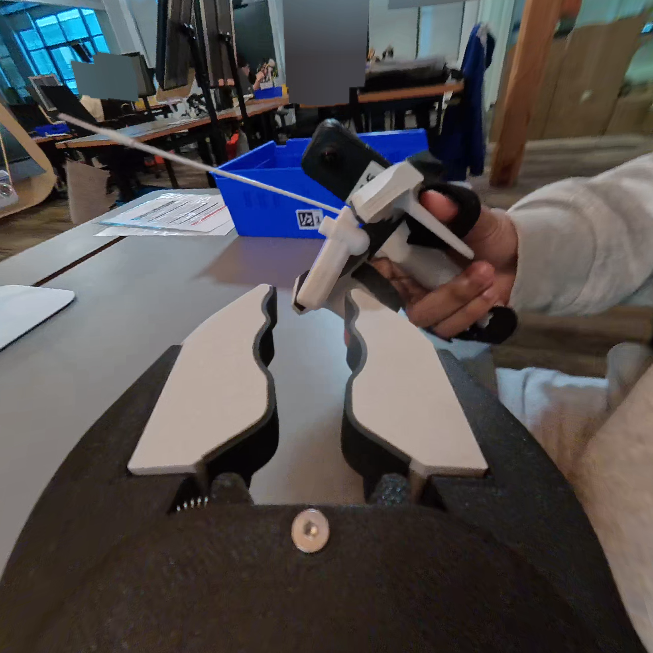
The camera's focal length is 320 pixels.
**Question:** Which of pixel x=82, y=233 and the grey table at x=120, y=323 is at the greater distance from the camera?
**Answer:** Pixel x=82, y=233

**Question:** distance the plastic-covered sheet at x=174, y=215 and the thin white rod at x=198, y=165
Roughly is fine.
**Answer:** About 0.27 meters

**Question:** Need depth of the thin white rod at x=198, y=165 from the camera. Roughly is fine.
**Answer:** About 0.39 meters

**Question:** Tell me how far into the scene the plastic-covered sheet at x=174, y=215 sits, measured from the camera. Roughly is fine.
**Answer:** About 0.62 meters

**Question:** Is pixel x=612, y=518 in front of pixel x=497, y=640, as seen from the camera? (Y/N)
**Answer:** N

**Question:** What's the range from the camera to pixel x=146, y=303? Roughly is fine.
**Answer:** About 0.38 meters

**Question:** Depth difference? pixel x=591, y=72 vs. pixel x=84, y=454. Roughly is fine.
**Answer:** About 2.96 meters

